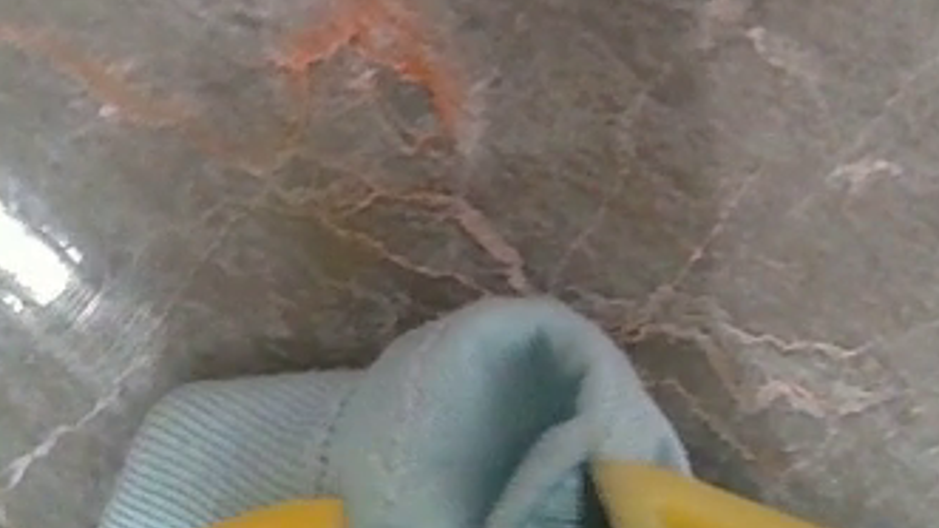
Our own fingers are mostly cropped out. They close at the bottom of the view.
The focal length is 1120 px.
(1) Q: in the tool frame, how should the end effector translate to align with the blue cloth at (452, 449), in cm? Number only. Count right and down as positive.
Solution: (-0.1, -0.7)
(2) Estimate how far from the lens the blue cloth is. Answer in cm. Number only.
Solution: 9.1
